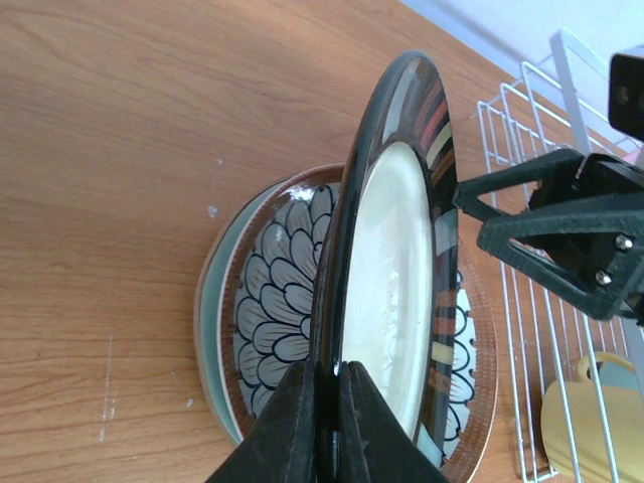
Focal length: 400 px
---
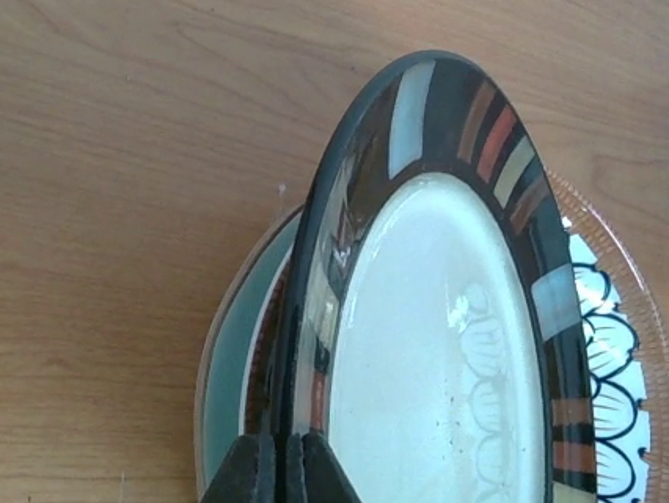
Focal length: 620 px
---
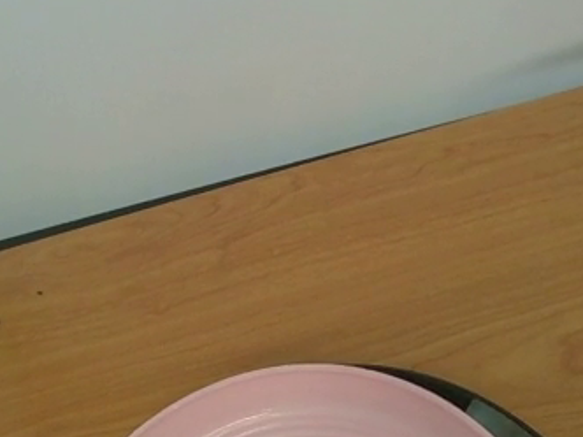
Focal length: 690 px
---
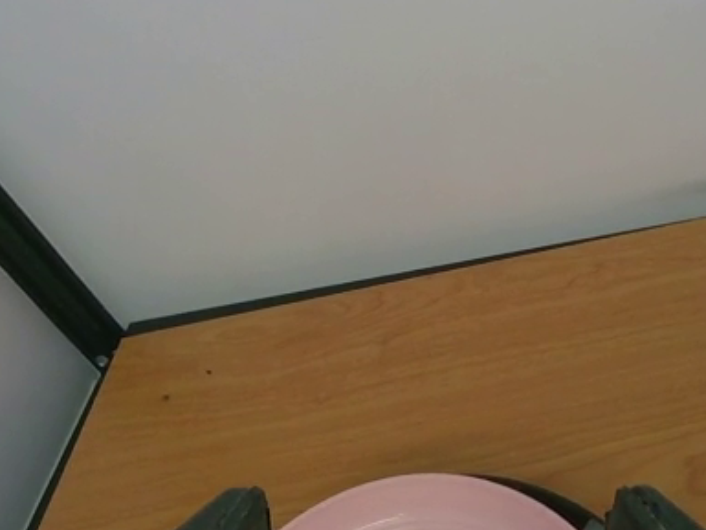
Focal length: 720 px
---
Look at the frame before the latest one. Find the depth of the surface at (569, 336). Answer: 33.8 cm
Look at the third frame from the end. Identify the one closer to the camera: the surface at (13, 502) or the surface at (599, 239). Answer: the surface at (13, 502)
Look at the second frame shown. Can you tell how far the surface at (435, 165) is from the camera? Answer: 19.9 cm
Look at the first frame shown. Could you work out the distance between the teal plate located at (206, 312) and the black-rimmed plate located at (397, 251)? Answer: 9.6 cm
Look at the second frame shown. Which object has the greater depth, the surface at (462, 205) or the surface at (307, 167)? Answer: the surface at (307, 167)
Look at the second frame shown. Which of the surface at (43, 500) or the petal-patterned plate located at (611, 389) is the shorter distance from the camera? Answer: the surface at (43, 500)
